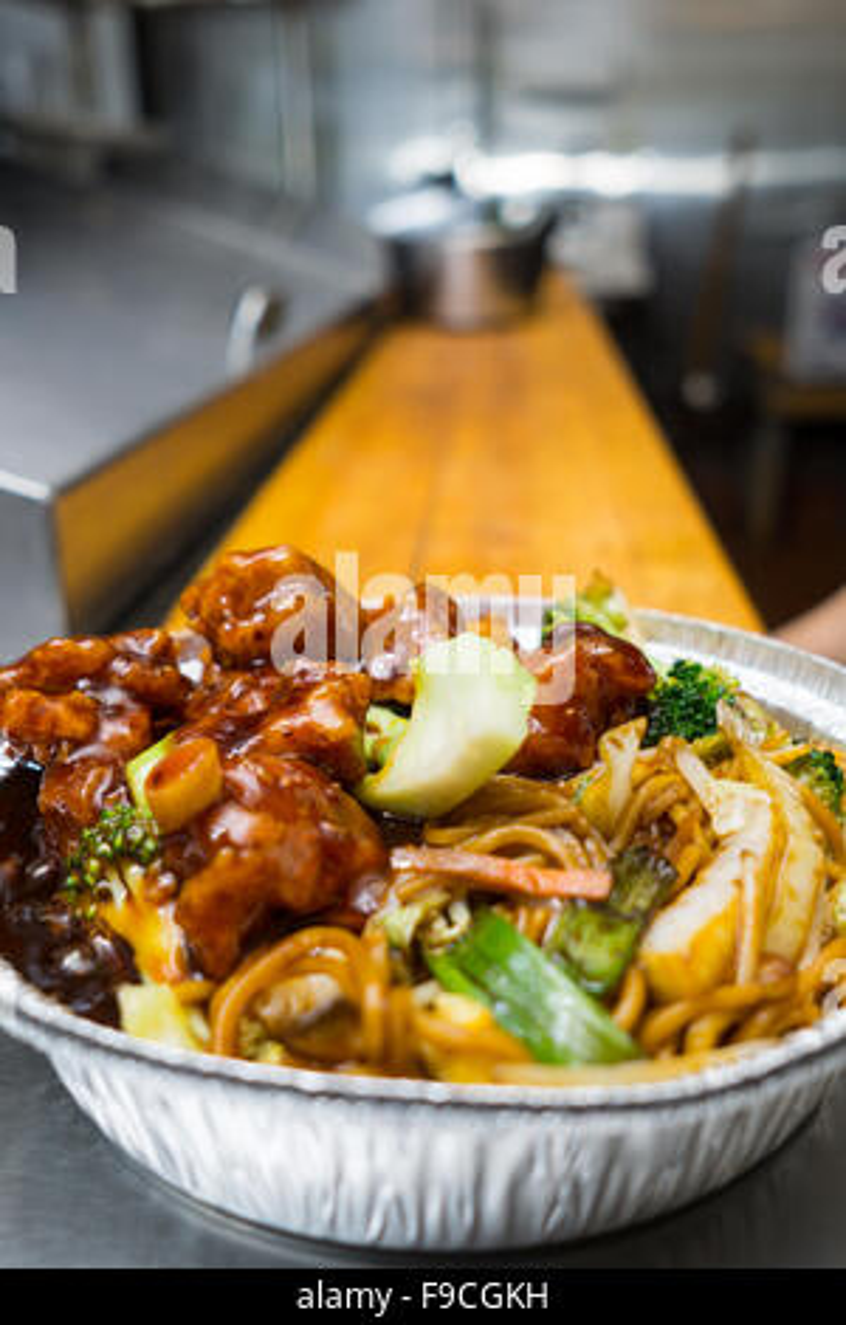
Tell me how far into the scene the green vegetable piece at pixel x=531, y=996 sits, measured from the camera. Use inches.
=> 15.9in, roughly.
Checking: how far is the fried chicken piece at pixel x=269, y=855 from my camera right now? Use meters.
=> Estimated at 0.419m.
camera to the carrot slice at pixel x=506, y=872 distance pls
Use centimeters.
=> Close to 43.0cm.
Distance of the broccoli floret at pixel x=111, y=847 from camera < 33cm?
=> No.
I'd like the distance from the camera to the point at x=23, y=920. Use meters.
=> 0.448m or so.
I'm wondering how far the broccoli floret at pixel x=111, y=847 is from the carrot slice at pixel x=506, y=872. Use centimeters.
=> Straight line: 9.2cm.
